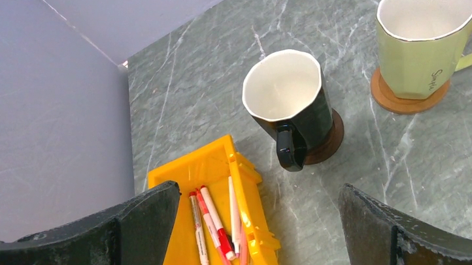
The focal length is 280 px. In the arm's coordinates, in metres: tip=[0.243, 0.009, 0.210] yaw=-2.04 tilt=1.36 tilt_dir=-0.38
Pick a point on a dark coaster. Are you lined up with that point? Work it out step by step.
Dark coaster: pixel (320, 154)
Where the gripper would land, going straight down: (328, 242)
Offset right in the image ≈ 0.001 m
Offset up in the image ≈ 0.104 m
Image right, in the arm's axes = (cos(yaw), sin(yaw)) = (cos(-2.04), sin(-2.04)) = (-0.452, -0.892)
Image up, in the arm's axes = (-sin(yaw), cos(yaw)) = (0.892, -0.452)
Move = offset right × image right + offset up × image up = 0.001 × (-0.452, -0.892) + 0.104 × (0.892, -0.452) = (0.092, -0.048) m
Target = tip + move = (0.243, 0.009) + (0.092, -0.048) = (0.335, -0.039) m
Distance to move = √(0.092² + (-0.048)²) = 0.104 m
Lined up (within 0.02 m)? 0.104 ≥ 0.02, so no
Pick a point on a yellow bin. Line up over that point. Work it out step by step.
Yellow bin: pixel (202, 168)
Where the gripper would land, going straight down: (328, 242)
Offset right in the image ≈ -0.142 m
Offset up in the image ≈ 0.090 m
Image right, in the arm's axes = (cos(yaw), sin(yaw)) = (cos(-2.04), sin(-2.04)) = (-0.452, -0.892)
Image up, in the arm's axes = (-sin(yaw), cos(yaw)) = (0.892, -0.452)
Move = offset right × image right + offset up × image up = -0.142 × (-0.452, -0.892) + 0.090 × (0.892, -0.452) = (0.144, 0.086) m
Target = tip + move = (0.243, 0.009) + (0.144, 0.086) = (0.387, 0.095) m
Distance to move = √(0.144² + 0.086²) = 0.168 m
Lined up before the move (within 0.02 m)? 0.168 ≥ 0.02, so no
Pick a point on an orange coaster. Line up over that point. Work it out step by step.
Orange coaster: pixel (401, 106)
Where the gripper would land, going straight down: (328, 242)
Offset right in the image ≈ 0.102 m
Offset up in the image ≈ 0.154 m
Image right, in the arm's axes = (cos(yaw), sin(yaw)) = (cos(-2.04), sin(-2.04)) = (-0.452, -0.892)
Image up, in the arm's axes = (-sin(yaw), cos(yaw)) = (0.892, -0.452)
Move = offset right × image right + offset up × image up = 0.102 × (-0.452, -0.892) + 0.154 × (0.892, -0.452) = (0.091, -0.161) m
Target = tip + move = (0.243, 0.009) + (0.091, -0.161) = (0.334, -0.152) m
Distance to move = √(0.091² + (-0.161)²) = 0.185 m
Lined up before the move (within 0.02 m)? 0.185 ≥ 0.02, so no
